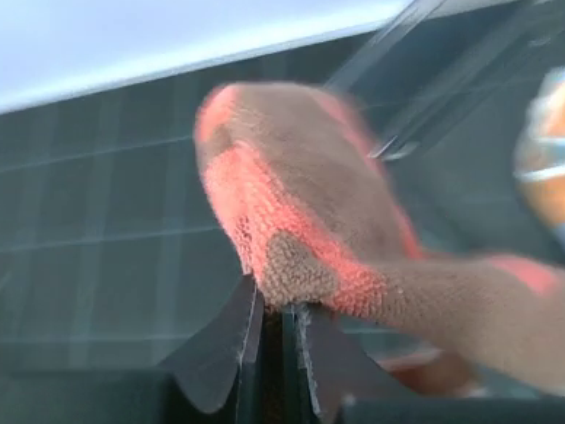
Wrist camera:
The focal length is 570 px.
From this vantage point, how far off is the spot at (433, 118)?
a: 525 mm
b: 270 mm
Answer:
a
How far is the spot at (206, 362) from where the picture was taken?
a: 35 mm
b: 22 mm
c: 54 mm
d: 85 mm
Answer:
d
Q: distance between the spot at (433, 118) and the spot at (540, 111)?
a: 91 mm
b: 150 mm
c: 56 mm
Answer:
a
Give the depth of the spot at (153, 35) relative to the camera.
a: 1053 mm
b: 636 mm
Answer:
b
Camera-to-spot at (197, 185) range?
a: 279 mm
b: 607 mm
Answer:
b
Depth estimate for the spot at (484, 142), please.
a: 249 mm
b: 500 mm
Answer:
b
